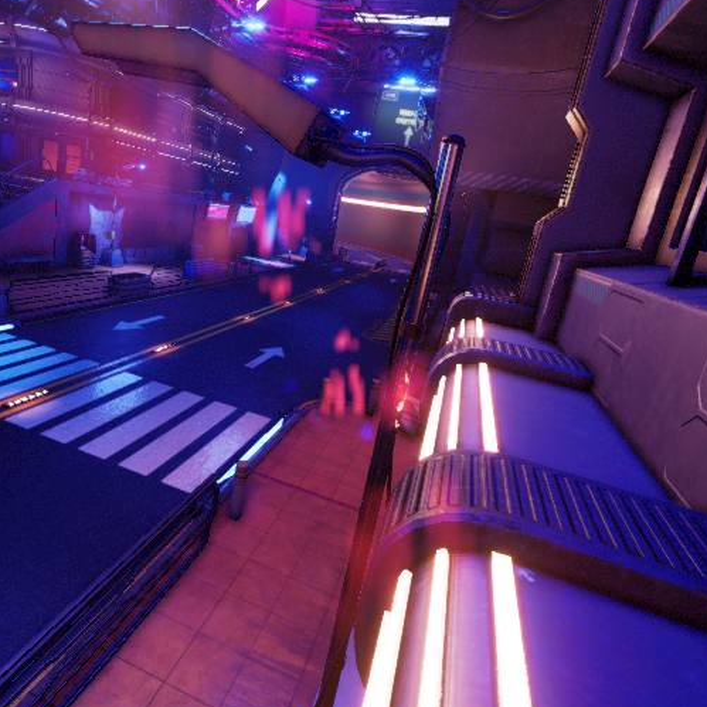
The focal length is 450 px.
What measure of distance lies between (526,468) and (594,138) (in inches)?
145

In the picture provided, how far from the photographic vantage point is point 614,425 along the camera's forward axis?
2.39 metres

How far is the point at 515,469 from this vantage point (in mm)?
1505

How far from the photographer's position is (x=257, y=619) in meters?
6.36

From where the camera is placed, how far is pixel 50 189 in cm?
2106

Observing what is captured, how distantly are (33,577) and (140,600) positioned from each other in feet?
6.23

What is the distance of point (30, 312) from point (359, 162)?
720 inches

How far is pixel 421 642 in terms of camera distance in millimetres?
1038

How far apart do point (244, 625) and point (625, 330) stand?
19.7 ft

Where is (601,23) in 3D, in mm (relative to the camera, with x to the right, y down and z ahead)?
(2058, -2778, 3778)

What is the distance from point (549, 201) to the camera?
18275 mm

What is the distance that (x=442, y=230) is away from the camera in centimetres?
184

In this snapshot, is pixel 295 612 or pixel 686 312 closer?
pixel 686 312

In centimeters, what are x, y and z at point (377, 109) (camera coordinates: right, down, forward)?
(229, -2489, 4458)

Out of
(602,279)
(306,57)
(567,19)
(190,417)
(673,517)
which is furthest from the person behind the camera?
(306,57)

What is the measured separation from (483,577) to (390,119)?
4980 centimetres

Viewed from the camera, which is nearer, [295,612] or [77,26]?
[77,26]

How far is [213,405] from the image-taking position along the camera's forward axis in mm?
12296

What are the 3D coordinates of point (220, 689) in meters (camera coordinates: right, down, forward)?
(-1.57, 3.83, 5.42)

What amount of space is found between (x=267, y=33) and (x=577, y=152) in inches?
1856

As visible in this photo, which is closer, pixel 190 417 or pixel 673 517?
pixel 673 517

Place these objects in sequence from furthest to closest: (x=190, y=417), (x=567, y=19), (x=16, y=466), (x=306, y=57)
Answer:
(x=306, y=57) > (x=567, y=19) > (x=190, y=417) > (x=16, y=466)

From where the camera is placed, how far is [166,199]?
2981 centimetres
